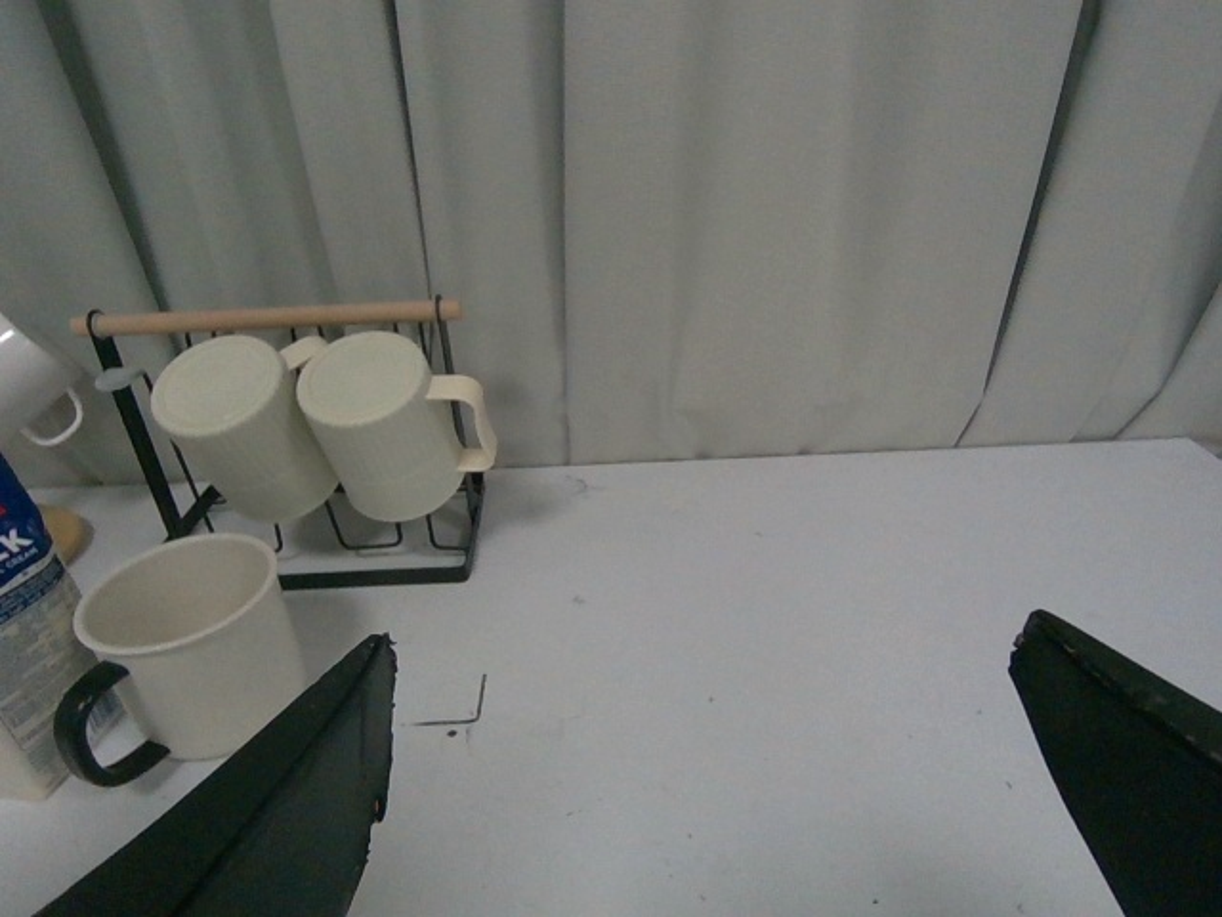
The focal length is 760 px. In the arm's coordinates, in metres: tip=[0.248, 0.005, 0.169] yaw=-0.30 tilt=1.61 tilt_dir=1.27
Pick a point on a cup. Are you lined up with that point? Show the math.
Cup: at (193, 669)
Going straight down, the gripper lands: below the picture
Gap right in the picture ≈ -0.212 m
Gap up in the picture ≈ 0.194 m
Picture right, in the arm's axes = (cos(yaw), sin(yaw)) = (cos(-0.30), sin(-0.30)) = (0.955, -0.296)
Picture up, in the arm's axes = (-sin(yaw), cos(yaw)) = (0.296, 0.955)
Move = gap right · picture right + gap up · picture up = -0.212 · (0.955, -0.296) + 0.194 · (0.296, 0.955) = (-0.145, 0.248) m
Goal = tip + move = (0.248, 0.005) + (-0.145, 0.248) = (0.103, 0.253) m
Length of the move = √((-0.145)² + 0.248²) = 0.287 m
Lined up (within 0.02 m)? 0.287 ≥ 0.02, so no
